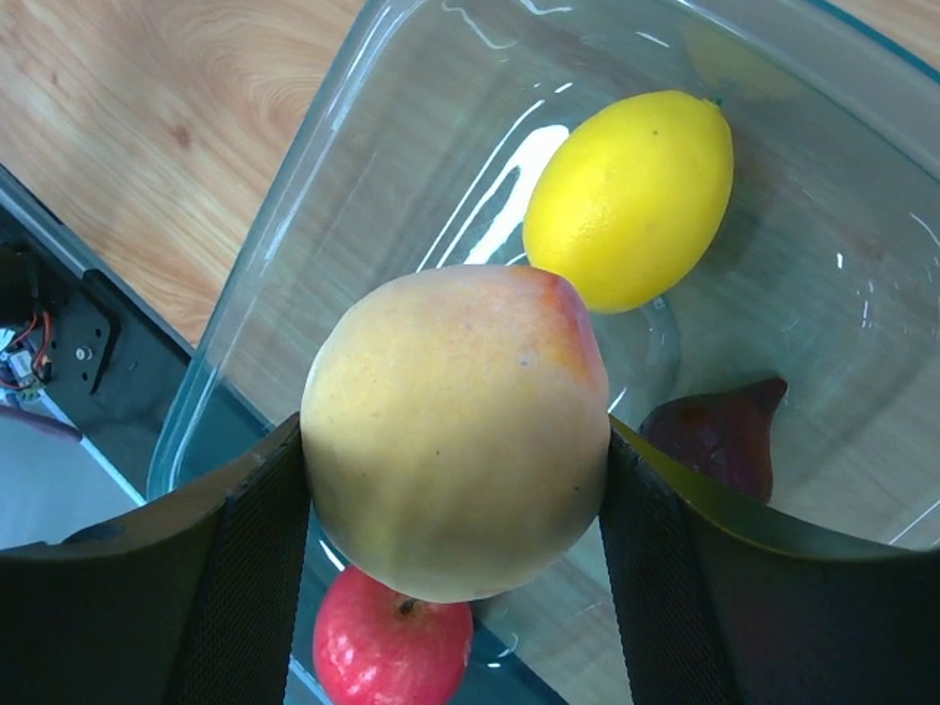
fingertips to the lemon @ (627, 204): 9.5cm
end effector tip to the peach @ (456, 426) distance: 4.3cm
